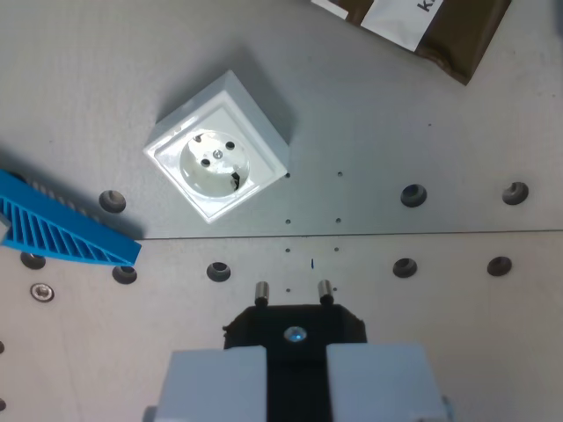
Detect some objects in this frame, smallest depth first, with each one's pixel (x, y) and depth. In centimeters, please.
brown snack package: [460, 32]; 30.5 cm
white power socket: [220, 149]; 32.2 cm
blue plastic part: [40, 225]; 34.9 cm
metal screw: [41, 292]; 40.8 cm

